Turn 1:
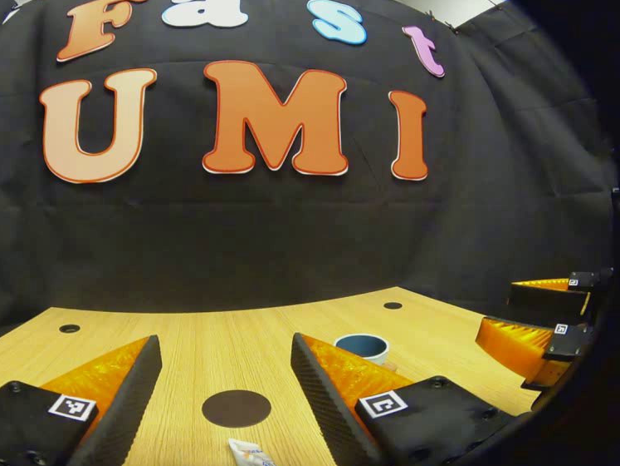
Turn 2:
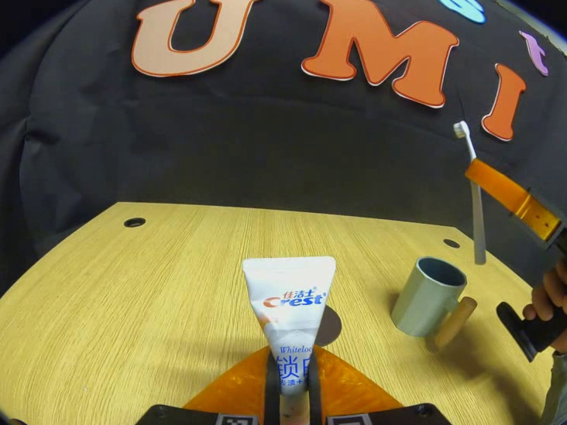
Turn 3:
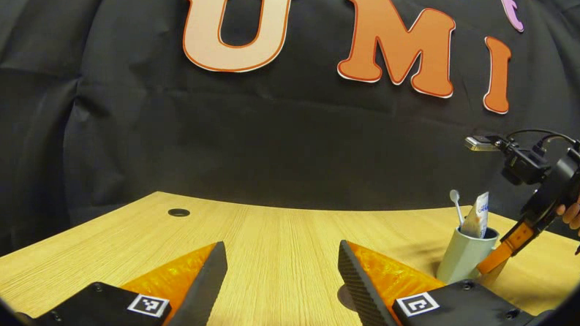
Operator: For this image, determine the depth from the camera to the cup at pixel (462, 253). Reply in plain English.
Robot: The cup at pixel (462, 253) sits about 261 mm away.
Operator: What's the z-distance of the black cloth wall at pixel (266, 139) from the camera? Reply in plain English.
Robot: About 591 mm from the camera.
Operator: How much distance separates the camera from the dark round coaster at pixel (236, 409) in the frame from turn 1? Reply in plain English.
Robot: Its depth is about 267 mm.
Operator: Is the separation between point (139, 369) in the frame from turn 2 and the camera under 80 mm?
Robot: No.
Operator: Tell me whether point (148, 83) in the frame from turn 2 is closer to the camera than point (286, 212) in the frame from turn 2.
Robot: Yes.
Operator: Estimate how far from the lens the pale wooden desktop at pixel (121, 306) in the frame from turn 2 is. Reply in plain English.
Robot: About 279 mm from the camera.
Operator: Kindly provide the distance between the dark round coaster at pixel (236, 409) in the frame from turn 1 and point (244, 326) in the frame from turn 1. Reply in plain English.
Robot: About 271 mm.
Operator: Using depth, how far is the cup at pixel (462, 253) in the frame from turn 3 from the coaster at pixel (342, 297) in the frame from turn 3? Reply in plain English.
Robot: Just about 197 mm.
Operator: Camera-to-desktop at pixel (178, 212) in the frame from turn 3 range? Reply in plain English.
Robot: Estimated at 526 mm.
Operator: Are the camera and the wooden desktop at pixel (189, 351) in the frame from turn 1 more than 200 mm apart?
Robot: Yes.
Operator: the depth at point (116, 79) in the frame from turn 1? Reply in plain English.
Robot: Around 358 mm.
